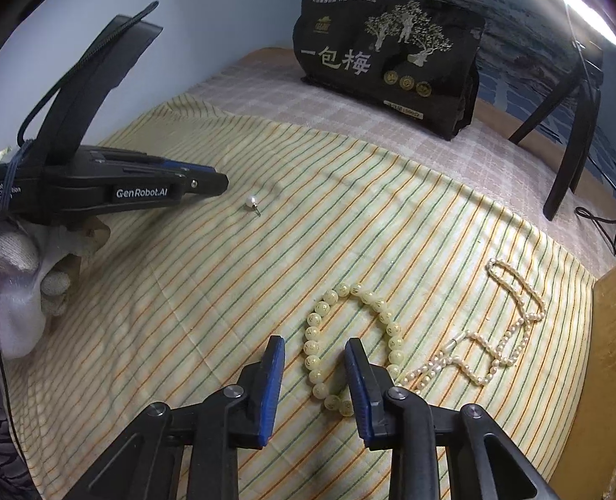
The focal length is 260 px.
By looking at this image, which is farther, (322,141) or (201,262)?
(322,141)

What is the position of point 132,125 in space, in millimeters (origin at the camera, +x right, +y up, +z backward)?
(-263, 198, -292)

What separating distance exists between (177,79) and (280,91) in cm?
21.4

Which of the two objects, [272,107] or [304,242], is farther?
[272,107]

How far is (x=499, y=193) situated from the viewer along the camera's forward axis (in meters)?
0.174

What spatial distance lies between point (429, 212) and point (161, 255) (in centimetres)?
18.9

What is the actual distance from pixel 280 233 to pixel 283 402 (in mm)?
100

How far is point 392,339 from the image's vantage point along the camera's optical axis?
4.69 inches

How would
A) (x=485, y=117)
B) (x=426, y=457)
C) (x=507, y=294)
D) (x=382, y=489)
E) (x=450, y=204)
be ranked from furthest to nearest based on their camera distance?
(x=485, y=117)
(x=450, y=204)
(x=507, y=294)
(x=382, y=489)
(x=426, y=457)

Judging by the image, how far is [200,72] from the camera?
14.20 inches

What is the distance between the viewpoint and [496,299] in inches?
4.92

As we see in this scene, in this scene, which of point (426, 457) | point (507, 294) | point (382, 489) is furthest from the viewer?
point (507, 294)

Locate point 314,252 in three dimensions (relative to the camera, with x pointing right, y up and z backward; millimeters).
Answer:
(4, -2, -154)

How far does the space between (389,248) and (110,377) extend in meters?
0.201

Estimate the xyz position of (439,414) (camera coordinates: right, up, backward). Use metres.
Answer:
(0.042, -0.051, -0.062)

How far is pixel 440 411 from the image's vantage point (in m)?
0.063

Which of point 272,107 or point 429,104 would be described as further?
point 272,107

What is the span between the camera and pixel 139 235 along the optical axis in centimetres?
17.6

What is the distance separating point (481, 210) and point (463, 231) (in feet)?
0.105

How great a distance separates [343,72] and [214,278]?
0.884ft

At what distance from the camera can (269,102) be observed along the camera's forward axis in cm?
27.3

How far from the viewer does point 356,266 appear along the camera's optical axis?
14.6 centimetres

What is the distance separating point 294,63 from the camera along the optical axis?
0.371 metres
